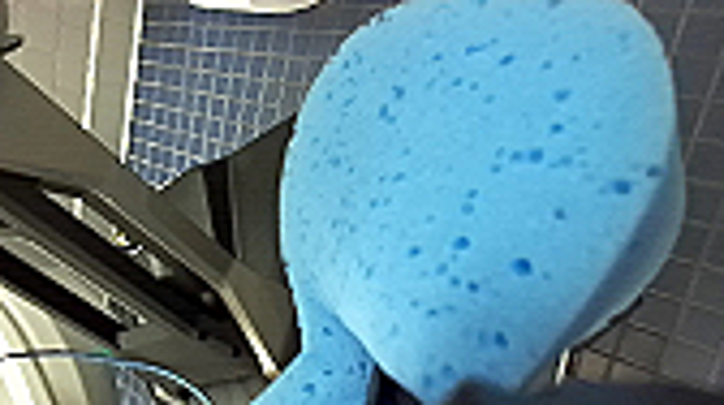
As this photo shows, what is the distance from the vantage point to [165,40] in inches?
36.17

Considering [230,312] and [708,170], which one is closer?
[230,312]

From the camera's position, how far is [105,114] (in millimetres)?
940

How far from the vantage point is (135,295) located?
0.914ft

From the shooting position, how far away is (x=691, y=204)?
489 millimetres

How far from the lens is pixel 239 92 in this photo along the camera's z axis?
823mm

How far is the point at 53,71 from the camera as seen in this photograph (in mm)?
834

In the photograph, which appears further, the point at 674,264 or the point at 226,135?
the point at 226,135

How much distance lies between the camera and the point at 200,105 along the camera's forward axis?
2.876ft

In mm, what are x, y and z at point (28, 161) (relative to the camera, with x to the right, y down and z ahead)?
(-196, -27, 226)

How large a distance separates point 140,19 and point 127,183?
2.951 ft

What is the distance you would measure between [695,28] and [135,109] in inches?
44.28

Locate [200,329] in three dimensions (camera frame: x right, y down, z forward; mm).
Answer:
(-123, 100, 304)

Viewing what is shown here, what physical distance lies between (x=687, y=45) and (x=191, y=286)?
65.1 cm

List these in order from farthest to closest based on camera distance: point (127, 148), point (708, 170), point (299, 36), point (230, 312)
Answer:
point (127, 148), point (299, 36), point (708, 170), point (230, 312)

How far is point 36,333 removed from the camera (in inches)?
21.27

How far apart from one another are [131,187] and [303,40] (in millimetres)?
559

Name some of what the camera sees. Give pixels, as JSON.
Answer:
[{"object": "sponge", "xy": [484, 204]}]
